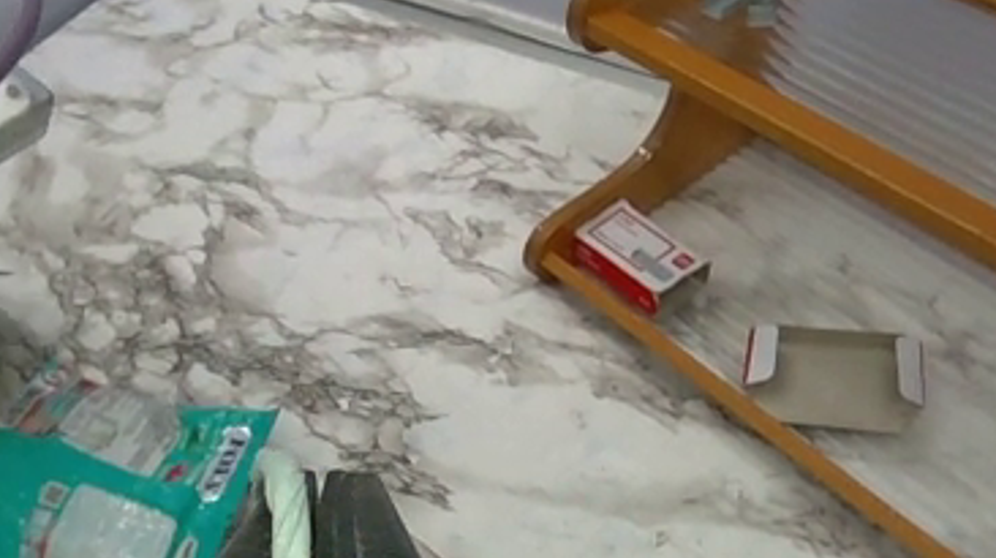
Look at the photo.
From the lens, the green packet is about 53 centimeters away.
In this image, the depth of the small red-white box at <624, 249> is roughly 58 centimeters.
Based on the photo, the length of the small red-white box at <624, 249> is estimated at 7 centimeters.
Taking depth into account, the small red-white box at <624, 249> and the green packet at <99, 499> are 31 centimeters apart.
